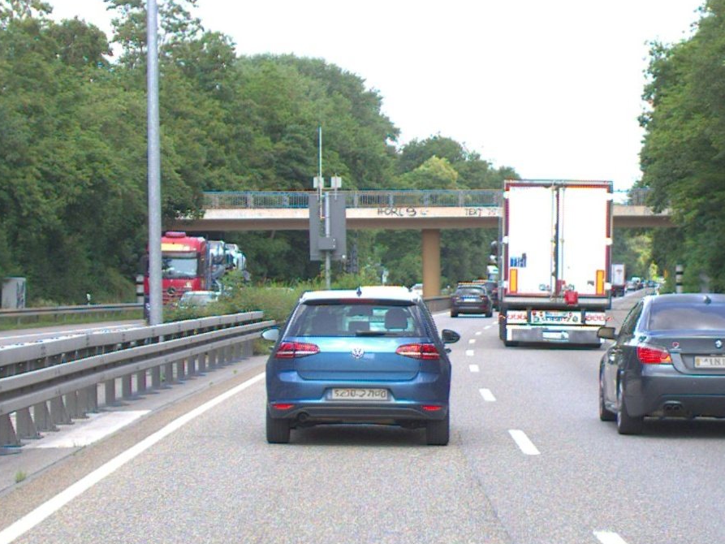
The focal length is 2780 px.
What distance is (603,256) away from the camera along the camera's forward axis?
64989mm

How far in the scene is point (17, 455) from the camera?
24.8 metres

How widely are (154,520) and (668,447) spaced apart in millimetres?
9030

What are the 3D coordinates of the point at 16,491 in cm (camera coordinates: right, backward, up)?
(-250, -2013, -158)

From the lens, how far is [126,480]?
21154mm

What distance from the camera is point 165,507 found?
18.6m

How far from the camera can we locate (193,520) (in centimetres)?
1775

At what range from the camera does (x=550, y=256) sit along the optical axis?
6506 cm

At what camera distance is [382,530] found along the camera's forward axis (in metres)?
17.2

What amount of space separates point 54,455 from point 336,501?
5.94m

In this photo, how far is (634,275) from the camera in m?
64.7

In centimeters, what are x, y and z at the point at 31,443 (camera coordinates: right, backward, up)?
(-305, -2563, -157)

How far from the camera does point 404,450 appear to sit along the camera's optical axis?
2487cm

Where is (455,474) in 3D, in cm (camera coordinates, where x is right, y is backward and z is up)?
(74, -2209, -160)
